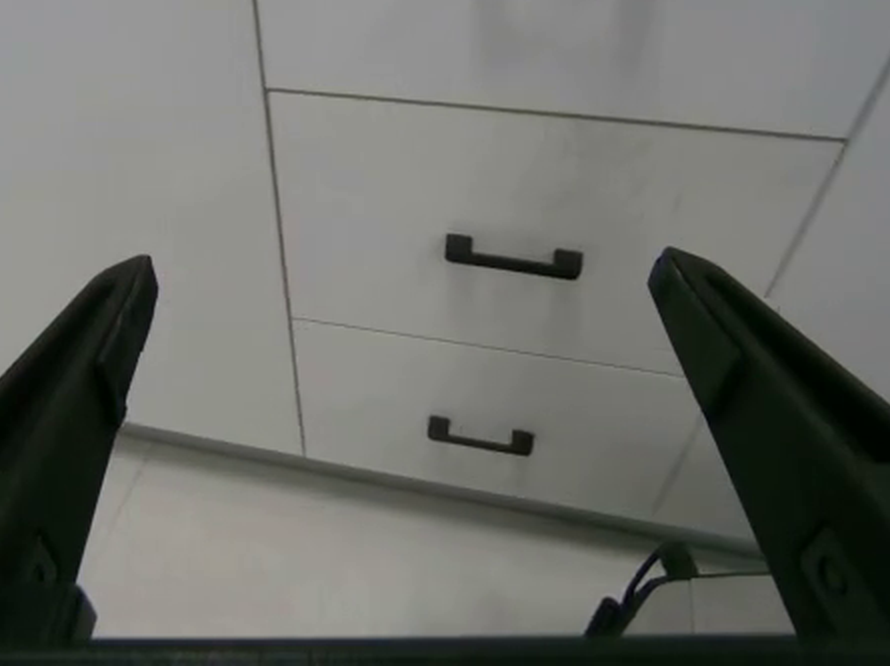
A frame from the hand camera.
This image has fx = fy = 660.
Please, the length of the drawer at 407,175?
It's 35.0 cm long.
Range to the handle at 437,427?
About 62.1 cm.
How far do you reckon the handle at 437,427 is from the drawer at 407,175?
About 26.0 cm apart.
